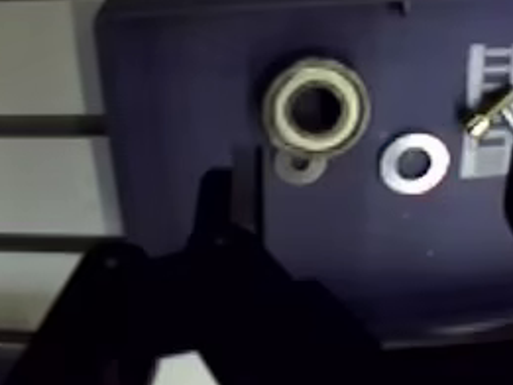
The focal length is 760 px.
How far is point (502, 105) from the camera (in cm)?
24.6
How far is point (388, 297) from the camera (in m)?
0.281
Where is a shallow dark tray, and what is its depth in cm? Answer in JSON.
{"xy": [185, 59], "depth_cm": 24.2}
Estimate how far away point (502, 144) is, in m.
0.256
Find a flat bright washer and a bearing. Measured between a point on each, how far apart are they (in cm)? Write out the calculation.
Flat bright washer: at (415, 164), depth ≈ 25.8 cm
Bearing: at (317, 105), depth ≈ 24.6 cm
Gap in the image plane ≈ 4.1 cm
Depth gap = 25.8 - 24.6 = 1.2 cm
Distance = √(gap in the image plane² + depth gap²) = √(4.1² + 1.2²) = 4.3 cm
